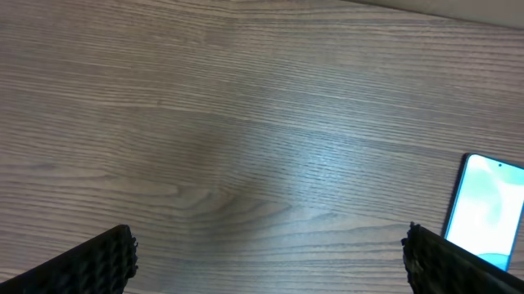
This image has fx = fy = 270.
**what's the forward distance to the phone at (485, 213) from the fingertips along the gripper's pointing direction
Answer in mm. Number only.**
167

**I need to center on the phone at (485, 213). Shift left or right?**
right

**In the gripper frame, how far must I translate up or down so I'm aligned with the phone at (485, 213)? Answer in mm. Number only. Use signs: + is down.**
128

